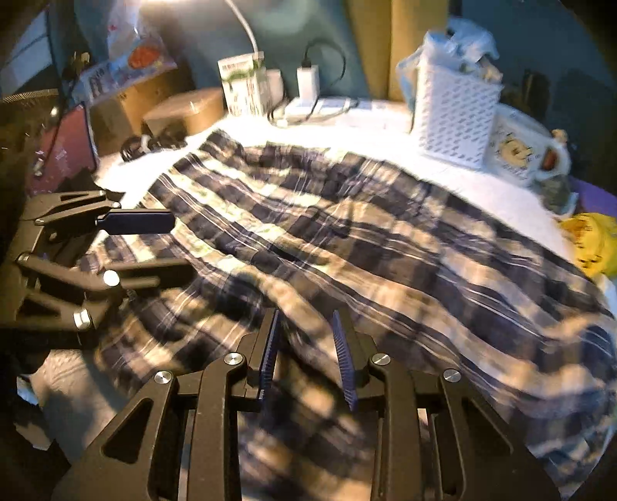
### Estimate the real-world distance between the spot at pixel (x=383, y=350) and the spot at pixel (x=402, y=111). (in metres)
That's roughly 0.33m.

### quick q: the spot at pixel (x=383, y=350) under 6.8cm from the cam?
No

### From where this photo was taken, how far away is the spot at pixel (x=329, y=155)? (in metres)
0.19m, roughly.

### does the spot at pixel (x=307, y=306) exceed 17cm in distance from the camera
No

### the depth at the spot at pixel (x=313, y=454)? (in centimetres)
I'd say 8cm.

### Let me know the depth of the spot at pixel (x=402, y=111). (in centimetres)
Roughly 28cm from the viewpoint.

